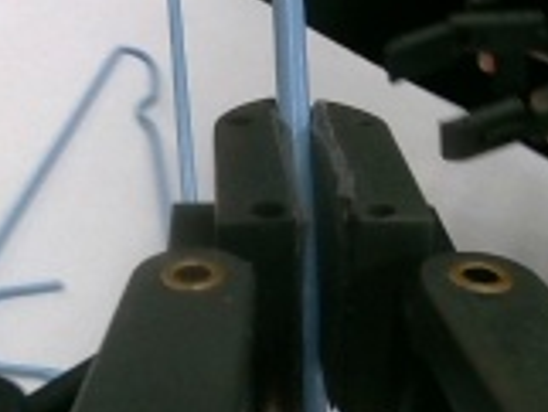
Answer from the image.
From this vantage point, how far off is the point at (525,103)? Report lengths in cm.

Its depth is about 37.2 cm.

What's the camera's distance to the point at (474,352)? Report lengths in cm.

I'd estimate 6.8 cm.

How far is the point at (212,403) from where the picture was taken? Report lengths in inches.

That's 2.4 in.

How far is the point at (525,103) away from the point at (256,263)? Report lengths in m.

Estimated: 0.315 m.

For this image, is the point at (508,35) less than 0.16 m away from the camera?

no

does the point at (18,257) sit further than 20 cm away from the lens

yes

